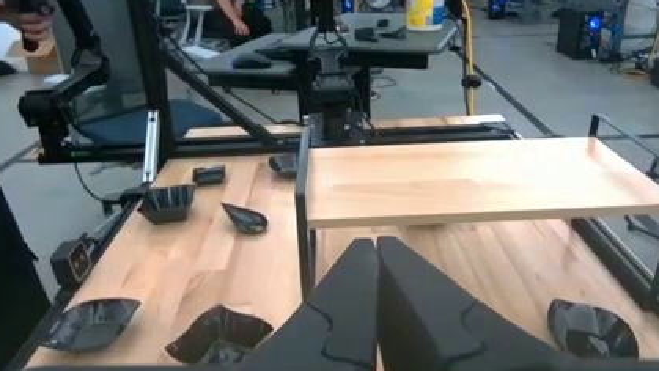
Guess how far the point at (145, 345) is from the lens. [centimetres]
The camera sees the point at (145, 345) at a depth of 58.6 centimetres.
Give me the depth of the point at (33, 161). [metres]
The estimated depth of the point at (33, 161) from the camera is 3.188 metres.
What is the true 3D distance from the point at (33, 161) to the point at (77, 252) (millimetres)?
The straight-line distance between the point at (33, 161) and the point at (77, 252) is 2914 millimetres.
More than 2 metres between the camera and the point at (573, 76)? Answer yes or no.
yes
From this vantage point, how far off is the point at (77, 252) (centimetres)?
The distance between the lens and the point at (77, 252) is 70.3 centimetres.
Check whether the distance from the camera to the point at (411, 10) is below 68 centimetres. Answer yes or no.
no
